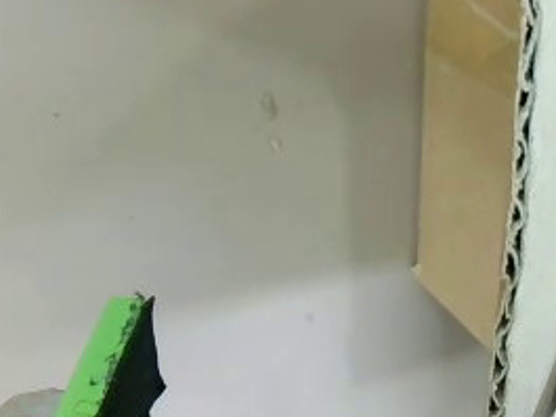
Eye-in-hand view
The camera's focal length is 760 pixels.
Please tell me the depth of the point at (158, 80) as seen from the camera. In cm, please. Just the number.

24.4

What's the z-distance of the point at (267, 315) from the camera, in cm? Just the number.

29.7

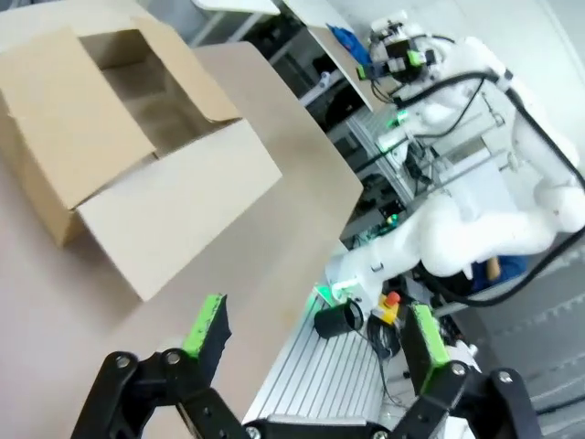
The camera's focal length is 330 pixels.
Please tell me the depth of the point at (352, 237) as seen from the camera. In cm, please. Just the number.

226.2

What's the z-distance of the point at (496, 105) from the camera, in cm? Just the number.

244.8

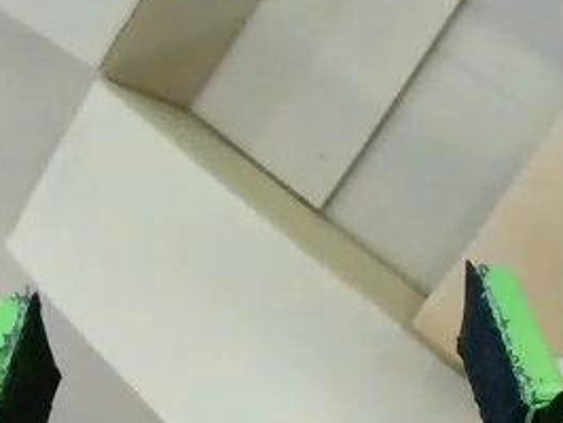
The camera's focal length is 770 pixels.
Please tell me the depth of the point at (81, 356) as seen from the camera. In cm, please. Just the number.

56.4

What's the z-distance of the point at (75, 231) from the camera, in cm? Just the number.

44.7

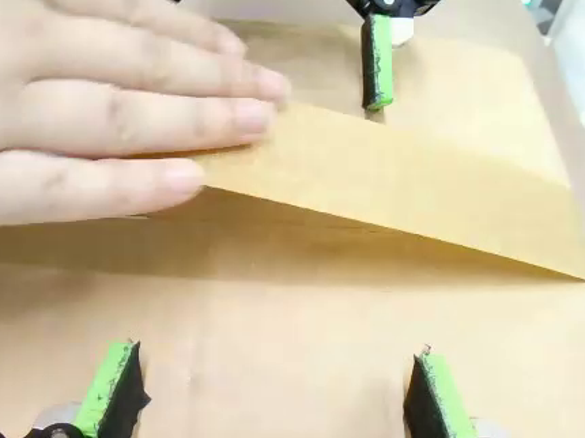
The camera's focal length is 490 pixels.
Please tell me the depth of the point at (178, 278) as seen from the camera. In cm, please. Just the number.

16.8

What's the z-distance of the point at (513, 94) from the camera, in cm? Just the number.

23.2

